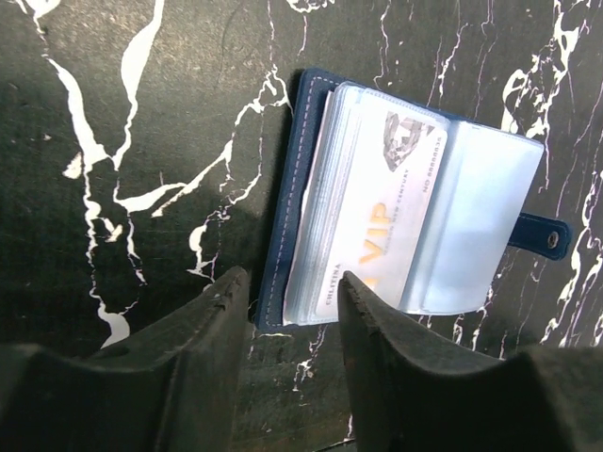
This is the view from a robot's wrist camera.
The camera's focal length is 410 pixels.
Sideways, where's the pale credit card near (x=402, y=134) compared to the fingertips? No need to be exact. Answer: 45 mm to the right
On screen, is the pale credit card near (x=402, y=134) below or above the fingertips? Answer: above
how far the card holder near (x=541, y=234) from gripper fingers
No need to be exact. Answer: around 149 mm
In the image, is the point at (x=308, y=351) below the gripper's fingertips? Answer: yes
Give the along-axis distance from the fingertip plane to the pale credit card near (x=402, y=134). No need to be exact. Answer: around 52 mm
